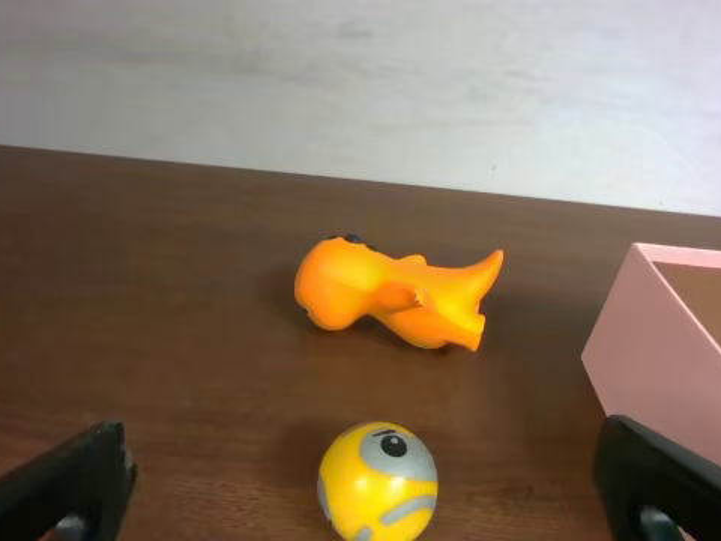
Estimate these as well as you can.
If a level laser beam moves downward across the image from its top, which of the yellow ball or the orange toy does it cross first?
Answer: the orange toy
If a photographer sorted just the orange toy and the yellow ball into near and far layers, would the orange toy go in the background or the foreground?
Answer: the background
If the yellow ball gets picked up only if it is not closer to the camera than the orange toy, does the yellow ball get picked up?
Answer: no
